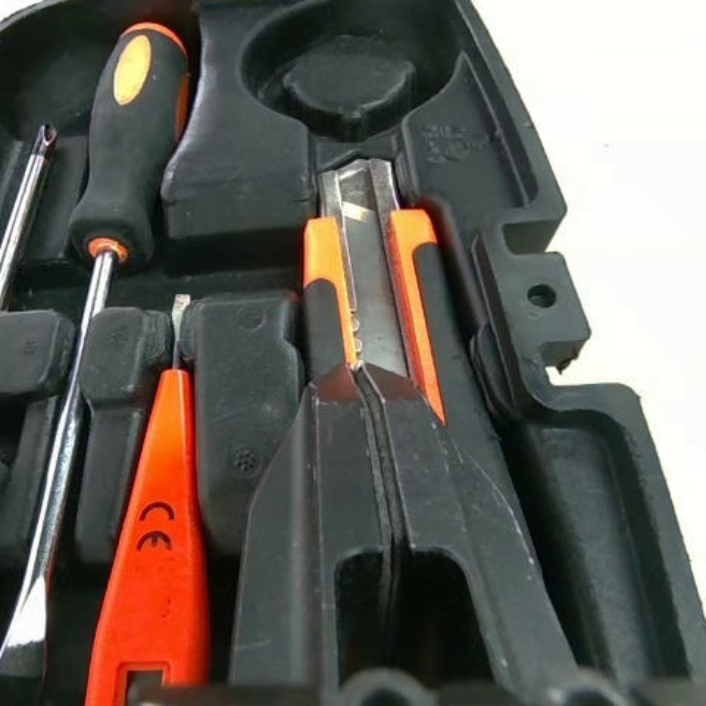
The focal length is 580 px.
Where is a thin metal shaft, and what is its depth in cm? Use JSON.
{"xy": [21, 658], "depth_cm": 8.6}
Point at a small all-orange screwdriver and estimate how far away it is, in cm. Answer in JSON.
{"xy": [152, 639], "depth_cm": 8.3}
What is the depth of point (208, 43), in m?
0.159
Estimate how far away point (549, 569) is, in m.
0.088
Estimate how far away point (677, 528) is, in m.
0.082
